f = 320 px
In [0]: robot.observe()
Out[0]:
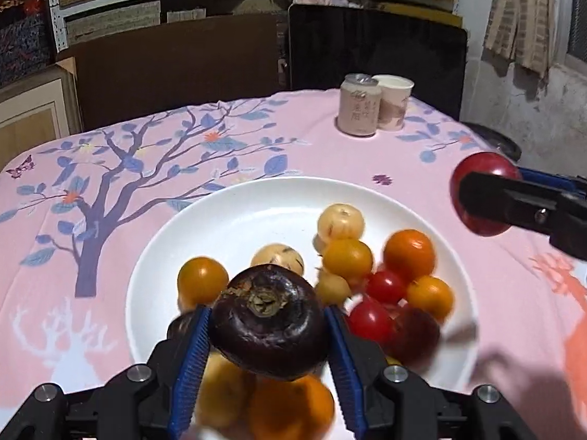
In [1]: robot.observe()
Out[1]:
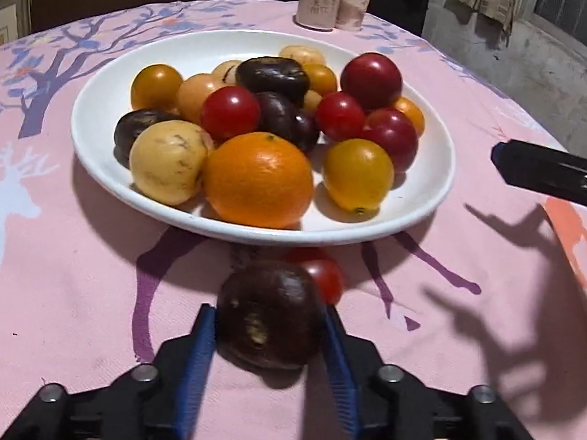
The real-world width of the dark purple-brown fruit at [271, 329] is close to 3.8 cm.
